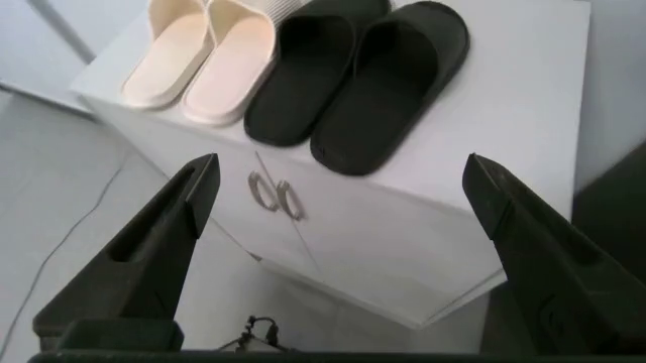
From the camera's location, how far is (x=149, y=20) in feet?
1.63

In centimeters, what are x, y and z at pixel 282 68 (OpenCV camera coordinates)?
(-5.2, -15.0, 43.4)

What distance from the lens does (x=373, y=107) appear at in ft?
1.23

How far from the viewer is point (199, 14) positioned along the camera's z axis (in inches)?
19.46

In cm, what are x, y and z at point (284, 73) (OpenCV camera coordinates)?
(-4.9, -14.2, 42.9)

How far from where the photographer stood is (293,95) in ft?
1.35

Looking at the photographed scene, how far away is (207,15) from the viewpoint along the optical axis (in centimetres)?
45.3

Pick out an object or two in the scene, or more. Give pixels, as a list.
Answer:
- black slippers (359, 75)

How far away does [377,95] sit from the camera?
379 mm

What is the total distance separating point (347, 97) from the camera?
38.8 centimetres

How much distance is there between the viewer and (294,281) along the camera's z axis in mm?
948
